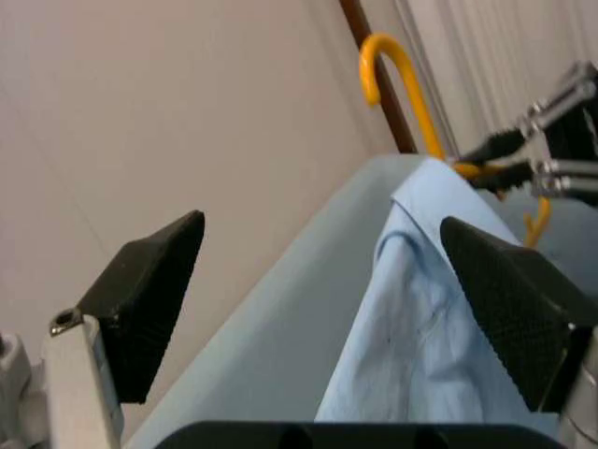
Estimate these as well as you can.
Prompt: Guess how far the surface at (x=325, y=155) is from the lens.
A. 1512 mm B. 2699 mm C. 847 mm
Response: C.

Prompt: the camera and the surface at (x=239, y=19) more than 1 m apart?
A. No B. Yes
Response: A.

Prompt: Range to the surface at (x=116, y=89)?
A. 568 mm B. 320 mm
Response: A.

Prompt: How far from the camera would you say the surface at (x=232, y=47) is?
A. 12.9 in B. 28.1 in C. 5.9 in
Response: B.

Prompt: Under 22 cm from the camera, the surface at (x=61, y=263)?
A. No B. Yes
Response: A.

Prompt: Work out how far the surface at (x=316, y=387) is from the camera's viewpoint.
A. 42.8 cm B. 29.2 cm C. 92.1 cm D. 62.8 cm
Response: D.

